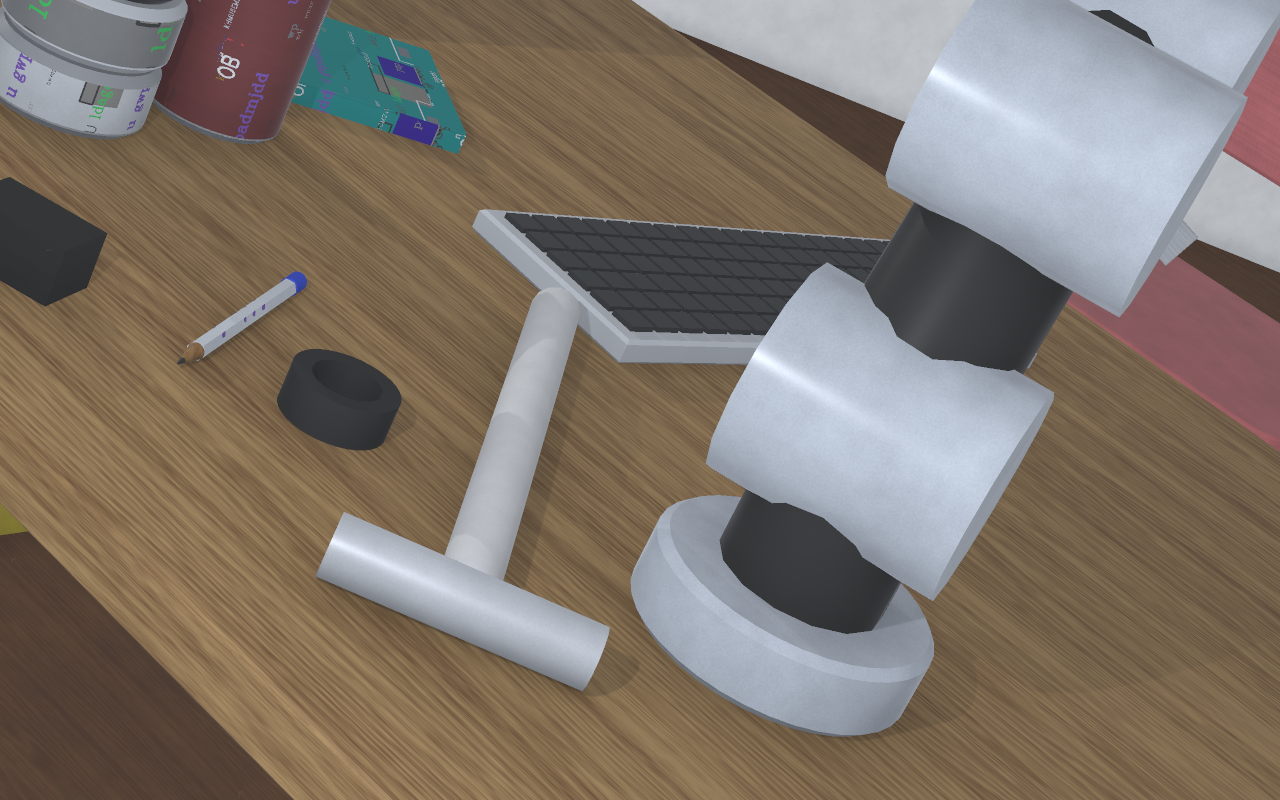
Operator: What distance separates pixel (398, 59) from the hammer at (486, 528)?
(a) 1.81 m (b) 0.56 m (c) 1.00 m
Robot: (b)
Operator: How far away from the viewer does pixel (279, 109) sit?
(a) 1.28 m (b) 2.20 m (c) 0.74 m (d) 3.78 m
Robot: (a)
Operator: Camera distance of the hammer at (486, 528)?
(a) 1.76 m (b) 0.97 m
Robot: (b)
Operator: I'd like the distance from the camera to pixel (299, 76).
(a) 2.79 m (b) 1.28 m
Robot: (b)
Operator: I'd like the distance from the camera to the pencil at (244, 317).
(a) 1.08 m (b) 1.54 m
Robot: (a)
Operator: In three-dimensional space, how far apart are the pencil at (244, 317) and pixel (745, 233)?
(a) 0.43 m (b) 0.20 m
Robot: (a)
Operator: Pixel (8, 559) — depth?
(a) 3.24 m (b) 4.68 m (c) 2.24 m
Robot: (c)
